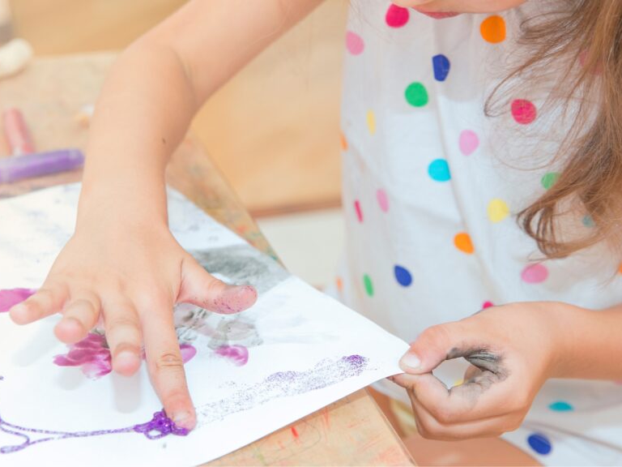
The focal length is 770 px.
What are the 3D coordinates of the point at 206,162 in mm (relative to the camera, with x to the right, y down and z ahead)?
(-96, -65, 704)

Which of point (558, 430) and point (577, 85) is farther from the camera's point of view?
point (558, 430)

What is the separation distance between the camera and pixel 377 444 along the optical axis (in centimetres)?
41

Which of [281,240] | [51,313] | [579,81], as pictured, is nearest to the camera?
[51,313]

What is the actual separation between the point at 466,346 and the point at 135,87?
13.3 inches

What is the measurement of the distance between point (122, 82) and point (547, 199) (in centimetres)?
35

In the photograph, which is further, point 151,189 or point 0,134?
point 0,134

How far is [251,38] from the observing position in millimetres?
671

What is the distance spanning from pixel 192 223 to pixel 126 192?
0.24ft

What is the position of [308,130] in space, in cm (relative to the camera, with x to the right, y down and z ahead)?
(-1, -24, 176)

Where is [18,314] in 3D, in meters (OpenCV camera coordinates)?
(-0.16, 0.04, 0.42)

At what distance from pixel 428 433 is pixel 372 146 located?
0.99 ft

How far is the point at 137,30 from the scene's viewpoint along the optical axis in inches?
70.2

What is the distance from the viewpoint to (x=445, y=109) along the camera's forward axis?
2.13ft

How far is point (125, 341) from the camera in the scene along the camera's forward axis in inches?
17.0

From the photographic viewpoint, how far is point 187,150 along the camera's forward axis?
0.72 m

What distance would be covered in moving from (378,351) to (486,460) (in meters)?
0.26

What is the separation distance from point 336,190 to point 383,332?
122cm

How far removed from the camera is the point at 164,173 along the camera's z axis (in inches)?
23.1

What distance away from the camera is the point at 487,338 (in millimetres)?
486

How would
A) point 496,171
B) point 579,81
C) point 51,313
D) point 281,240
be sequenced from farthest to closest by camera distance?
point 281,240 → point 496,171 → point 579,81 → point 51,313

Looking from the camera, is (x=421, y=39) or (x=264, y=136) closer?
(x=421, y=39)

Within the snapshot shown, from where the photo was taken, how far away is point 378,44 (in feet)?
2.26
